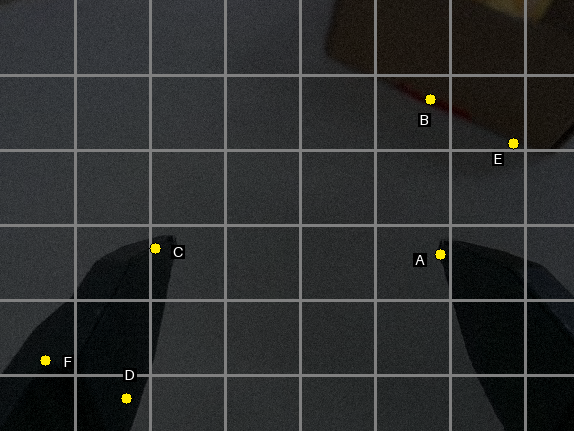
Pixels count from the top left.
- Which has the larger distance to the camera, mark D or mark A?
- mark A
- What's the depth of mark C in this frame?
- 8.8cm
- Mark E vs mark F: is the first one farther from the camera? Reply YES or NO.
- YES
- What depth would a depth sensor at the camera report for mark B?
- 29.1cm
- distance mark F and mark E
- 30.8cm
